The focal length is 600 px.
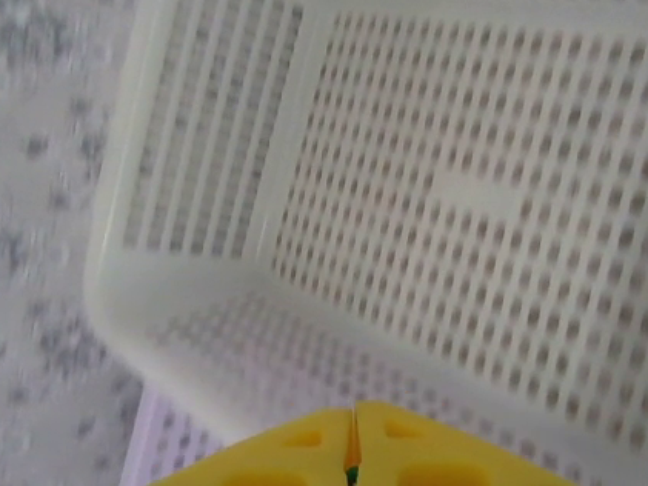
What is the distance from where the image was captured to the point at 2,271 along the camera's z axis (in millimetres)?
326

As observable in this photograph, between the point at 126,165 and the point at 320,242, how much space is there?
0.396 ft

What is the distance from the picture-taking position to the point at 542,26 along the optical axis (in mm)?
282

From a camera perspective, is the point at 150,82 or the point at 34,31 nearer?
the point at 34,31

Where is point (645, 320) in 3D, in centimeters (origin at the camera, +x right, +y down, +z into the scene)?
(13.8, 3.3, 25.4)

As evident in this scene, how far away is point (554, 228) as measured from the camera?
27.7cm

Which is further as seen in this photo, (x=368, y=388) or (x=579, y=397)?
(x=368, y=388)

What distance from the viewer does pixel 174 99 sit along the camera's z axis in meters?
0.34

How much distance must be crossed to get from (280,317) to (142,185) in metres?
0.11

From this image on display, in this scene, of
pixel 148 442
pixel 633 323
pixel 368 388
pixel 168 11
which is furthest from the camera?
pixel 148 442

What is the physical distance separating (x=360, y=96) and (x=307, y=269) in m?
0.11

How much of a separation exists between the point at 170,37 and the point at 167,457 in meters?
0.24

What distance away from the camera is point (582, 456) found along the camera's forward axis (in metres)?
0.26

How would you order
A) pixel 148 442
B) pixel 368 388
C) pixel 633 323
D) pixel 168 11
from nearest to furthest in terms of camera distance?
pixel 633 323 < pixel 368 388 < pixel 168 11 < pixel 148 442

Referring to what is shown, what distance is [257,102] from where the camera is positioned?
1.221ft

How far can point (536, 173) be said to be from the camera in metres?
0.29

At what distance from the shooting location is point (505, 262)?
11.52 inches

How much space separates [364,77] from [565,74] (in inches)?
4.71

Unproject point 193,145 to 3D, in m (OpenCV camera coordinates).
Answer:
(-0.078, -0.058, 0.357)

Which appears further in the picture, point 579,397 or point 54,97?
point 54,97

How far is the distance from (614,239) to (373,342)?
0.451 feet

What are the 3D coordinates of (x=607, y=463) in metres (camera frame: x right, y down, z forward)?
(0.121, 0.094, 0.256)

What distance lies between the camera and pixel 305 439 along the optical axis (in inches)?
3.27
